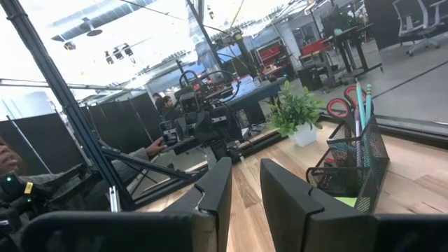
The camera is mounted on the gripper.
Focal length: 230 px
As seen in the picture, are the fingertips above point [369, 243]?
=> yes
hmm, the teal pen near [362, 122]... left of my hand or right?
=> right
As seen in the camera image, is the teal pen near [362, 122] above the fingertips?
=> yes
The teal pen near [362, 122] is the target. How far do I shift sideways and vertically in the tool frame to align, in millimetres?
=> right 223; down 73
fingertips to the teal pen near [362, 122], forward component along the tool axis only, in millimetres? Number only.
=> 267
